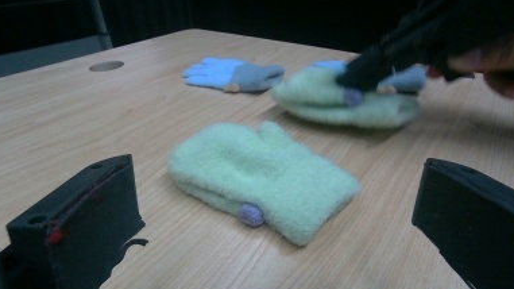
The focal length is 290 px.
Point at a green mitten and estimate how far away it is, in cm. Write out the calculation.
Location: (248, 170)
Edges: (191, 138), (335, 211)
Span in the image = √((335 − 191)² + (211 − 138)²) = 161 px
Actual span ≈ 10.6 cm
Depth = focal length × actual span ÷ span in the image = 290 × 10.6 ÷ 161 = 19.1 cm
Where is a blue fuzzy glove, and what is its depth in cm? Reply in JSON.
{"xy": [231, 74], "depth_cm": 35.3}
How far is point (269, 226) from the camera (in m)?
0.171
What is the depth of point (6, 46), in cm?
121.8
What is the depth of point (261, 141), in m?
0.209
